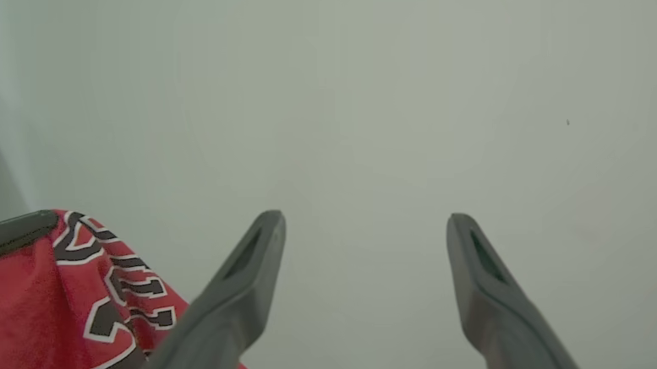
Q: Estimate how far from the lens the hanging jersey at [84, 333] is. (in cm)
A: 19.9 cm or so.
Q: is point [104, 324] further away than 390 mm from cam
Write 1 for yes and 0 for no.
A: 0
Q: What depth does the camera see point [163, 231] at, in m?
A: Somewhere near 0.821 m.
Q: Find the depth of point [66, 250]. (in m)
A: Maybe 0.211 m.
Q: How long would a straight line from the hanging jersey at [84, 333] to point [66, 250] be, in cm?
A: My estimate is 4.2 cm.
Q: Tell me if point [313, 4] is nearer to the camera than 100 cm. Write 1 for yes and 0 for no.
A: 1
